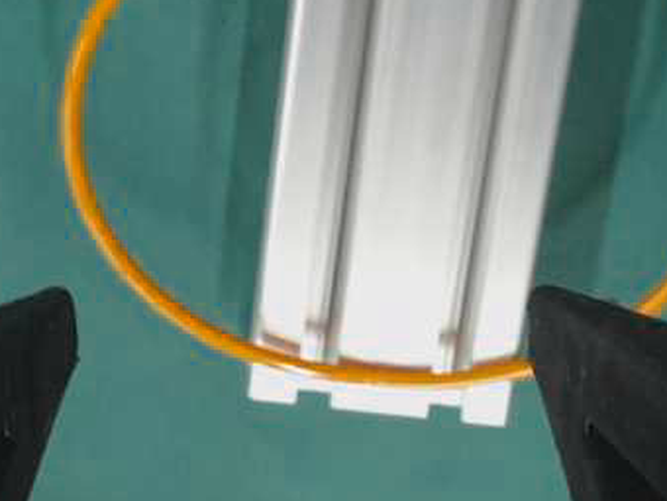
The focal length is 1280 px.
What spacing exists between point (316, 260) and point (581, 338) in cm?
16.4

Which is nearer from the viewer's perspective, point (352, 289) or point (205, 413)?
point (352, 289)

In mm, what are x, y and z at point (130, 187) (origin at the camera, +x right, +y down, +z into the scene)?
(-49, -15, 309)

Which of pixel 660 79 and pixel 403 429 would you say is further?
pixel 403 429

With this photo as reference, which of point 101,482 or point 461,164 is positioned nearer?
point 461,164

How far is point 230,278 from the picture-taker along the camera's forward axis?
323 millimetres

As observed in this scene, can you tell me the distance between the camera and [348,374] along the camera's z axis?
310 mm

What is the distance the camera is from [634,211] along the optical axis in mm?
326

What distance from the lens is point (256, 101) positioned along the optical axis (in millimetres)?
304

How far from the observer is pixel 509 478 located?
1.199ft

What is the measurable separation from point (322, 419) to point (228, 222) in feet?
0.234

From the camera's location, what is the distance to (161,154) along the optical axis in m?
0.306

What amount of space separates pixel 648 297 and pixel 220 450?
0.126 meters

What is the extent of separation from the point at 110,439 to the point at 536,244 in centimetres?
13.3

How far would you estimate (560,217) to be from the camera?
1.069 ft

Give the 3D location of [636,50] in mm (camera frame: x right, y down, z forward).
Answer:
(73, -48, 310)

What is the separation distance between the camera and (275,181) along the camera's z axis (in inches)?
11.29

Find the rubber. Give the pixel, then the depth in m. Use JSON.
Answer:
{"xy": [67, 112], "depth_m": 0.273}
